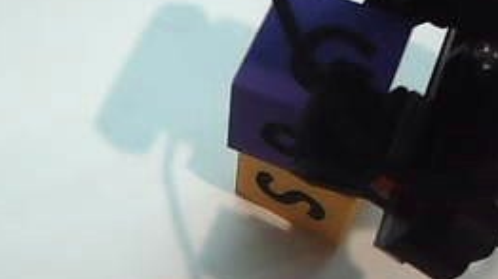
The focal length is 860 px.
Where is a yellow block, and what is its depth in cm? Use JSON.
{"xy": [318, 211], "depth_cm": 35.5}
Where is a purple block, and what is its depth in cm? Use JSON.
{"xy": [267, 97], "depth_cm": 30.1}
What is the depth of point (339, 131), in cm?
23.5
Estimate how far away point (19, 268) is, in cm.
37.0
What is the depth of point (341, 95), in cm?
23.8
